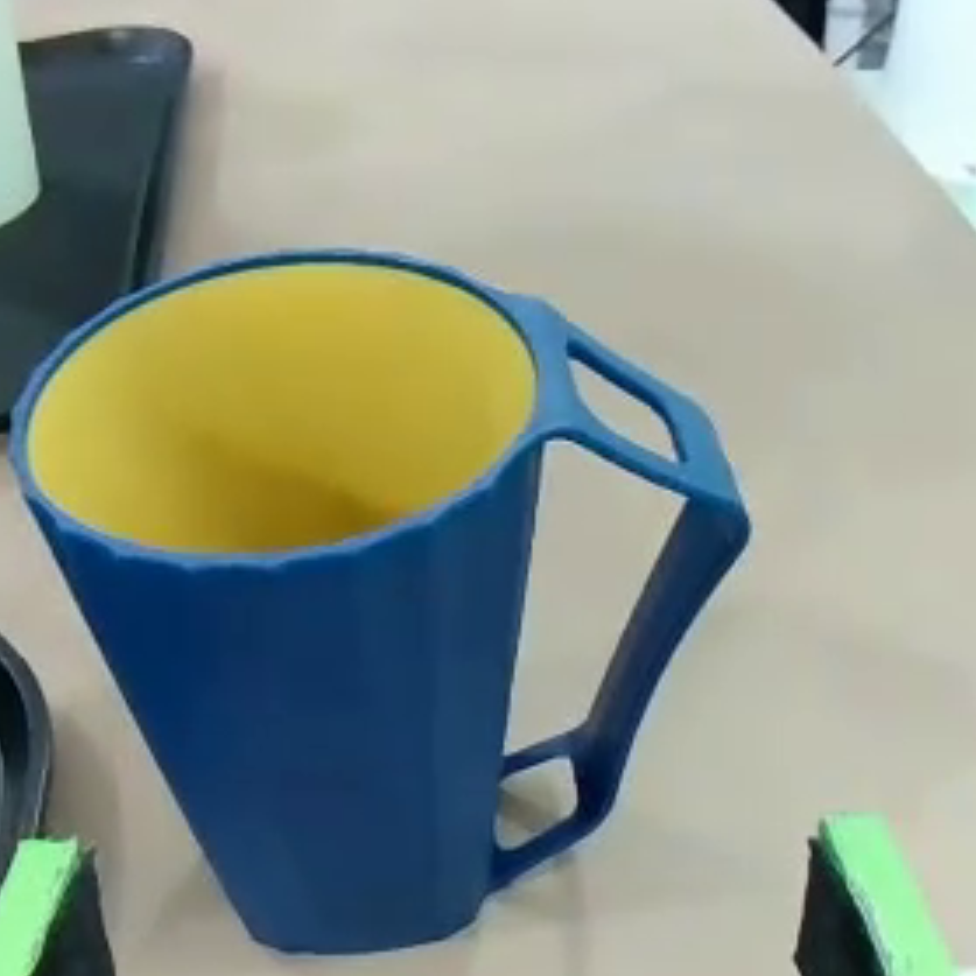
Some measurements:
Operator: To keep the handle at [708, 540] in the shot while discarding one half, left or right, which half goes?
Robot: left
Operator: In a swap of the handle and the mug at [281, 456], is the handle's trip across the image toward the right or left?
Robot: left
